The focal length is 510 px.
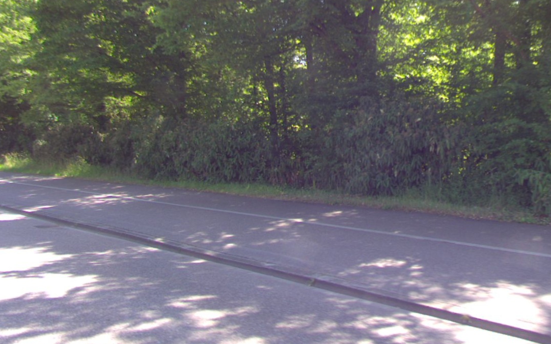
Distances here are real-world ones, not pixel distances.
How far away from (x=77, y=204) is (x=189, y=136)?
525 cm

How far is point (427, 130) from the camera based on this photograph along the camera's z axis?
11145 millimetres

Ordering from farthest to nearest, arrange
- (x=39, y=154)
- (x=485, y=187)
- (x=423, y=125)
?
(x=39, y=154) > (x=423, y=125) > (x=485, y=187)

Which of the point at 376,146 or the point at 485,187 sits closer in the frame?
the point at 485,187

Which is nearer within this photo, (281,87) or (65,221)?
(65,221)

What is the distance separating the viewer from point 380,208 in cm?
1026

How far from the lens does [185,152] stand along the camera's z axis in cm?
1775

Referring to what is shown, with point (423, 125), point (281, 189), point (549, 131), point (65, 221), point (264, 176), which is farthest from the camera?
point (264, 176)

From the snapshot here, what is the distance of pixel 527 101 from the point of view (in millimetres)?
9304

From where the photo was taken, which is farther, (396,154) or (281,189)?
(281,189)

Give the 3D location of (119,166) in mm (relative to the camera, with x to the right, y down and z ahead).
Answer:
(-7072, -315, 24975)

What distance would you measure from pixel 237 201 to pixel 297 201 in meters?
1.55

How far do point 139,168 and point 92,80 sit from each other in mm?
5411

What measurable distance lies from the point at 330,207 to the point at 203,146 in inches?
295

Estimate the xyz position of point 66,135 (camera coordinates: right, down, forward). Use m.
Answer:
(-11.18, -2.02, 29.70)

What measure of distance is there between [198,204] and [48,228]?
3.22 metres

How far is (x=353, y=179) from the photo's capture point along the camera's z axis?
466 inches

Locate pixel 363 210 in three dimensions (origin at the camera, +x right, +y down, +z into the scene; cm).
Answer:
(177, 75, 1005)

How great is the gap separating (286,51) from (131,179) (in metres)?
7.85

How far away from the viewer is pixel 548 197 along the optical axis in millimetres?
8415

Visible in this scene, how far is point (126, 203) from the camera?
13345 mm

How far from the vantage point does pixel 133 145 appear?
24.0m

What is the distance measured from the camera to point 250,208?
1154cm
